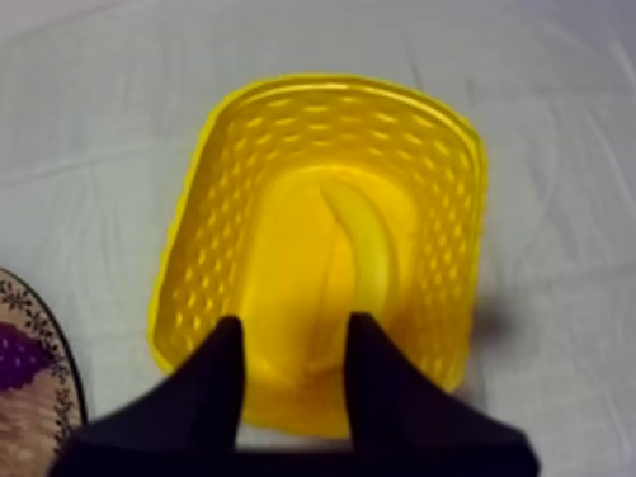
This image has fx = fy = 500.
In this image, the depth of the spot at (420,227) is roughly 376 mm.
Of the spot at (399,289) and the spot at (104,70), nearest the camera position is the spot at (399,289).
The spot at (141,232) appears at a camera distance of 401 mm.
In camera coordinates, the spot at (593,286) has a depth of 357 mm.
